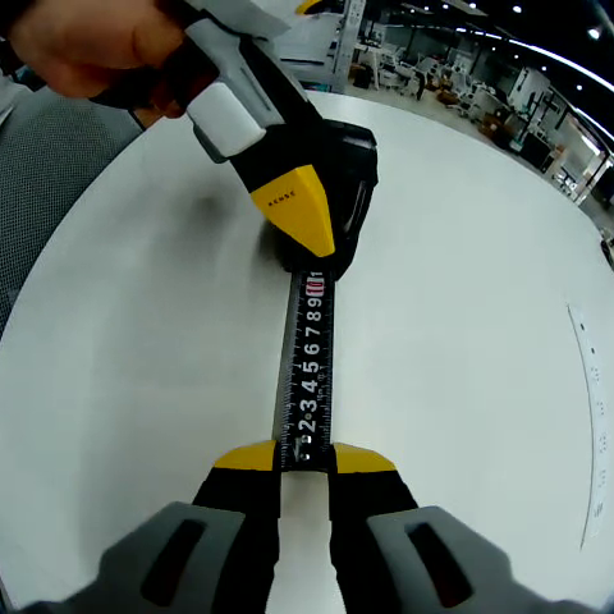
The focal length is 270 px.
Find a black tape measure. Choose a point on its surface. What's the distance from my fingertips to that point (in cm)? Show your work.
Where the fingertips would meet: pixel (315, 439), depth ≈ 12.5 cm
Black tape measure: pixel (306, 380), depth ≈ 12.3 cm
Ahead = object depth - fingertip depth = 12.3 - 12.5 = -0.2 cm
Right of the fingertips ≈ -0.4 cm
Down from the fingertips ≈ -3.2 cm
Total distance = √(ahead² + right² + down²) = √((-0.2)² + (-0.4)² + (-3.2)²) = 3.2 cm
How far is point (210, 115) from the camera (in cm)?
7.9
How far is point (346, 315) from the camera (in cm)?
16.7
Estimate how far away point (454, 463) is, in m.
0.129
